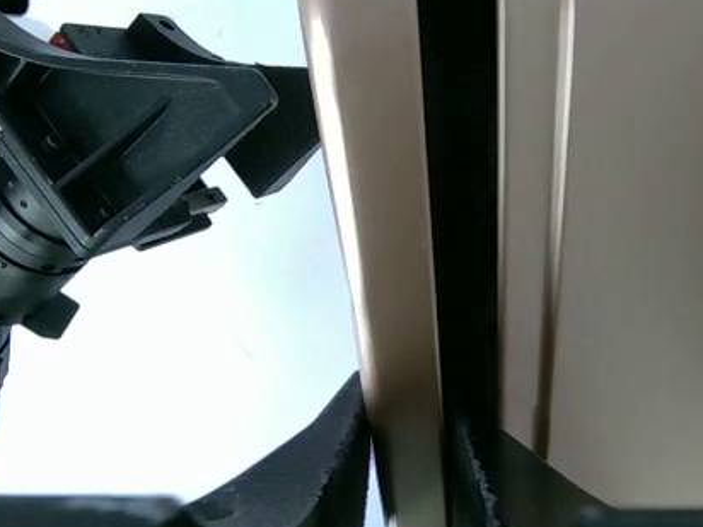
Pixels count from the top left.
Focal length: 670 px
From where the picture was taken, the surface at [174, 403] is about 0.795 m away.
The surface at [678, 362] sits 0.114 m from the camera.
The estimated distance from the surface at [678, 362] to the surface at [53, 468] is 0.852 m.
Of the two, the surface at [53, 468] and the surface at [412, 418], the one nearest the camera is the surface at [412, 418].
The surface at [229, 217] has a depth from the camera of 0.710 m.
Straight-line distance, the surface at [412, 418] to the surface at [174, 403]: 0.727 m.
The estimated distance from the surface at [389, 295] to the surface at [229, 217] is 0.623 m.
The surface at [389, 295] has a depth from the camera of 0.103 m.
